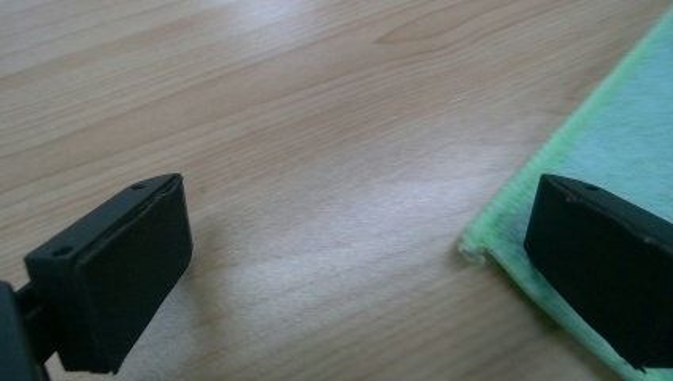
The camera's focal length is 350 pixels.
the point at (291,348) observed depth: 9.0 cm.
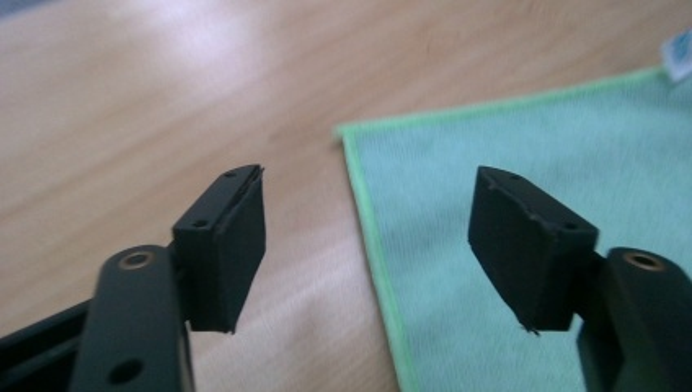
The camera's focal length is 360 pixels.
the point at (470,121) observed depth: 21.7 cm.
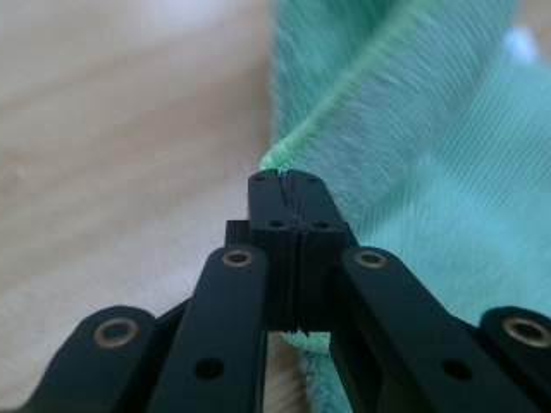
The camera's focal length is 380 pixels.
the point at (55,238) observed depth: 13.9 cm.
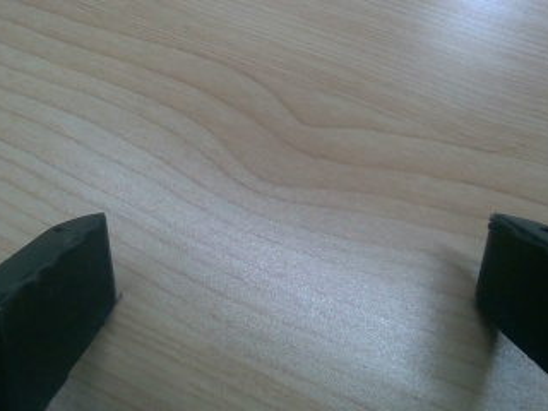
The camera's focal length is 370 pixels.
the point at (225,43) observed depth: 13.8 cm.
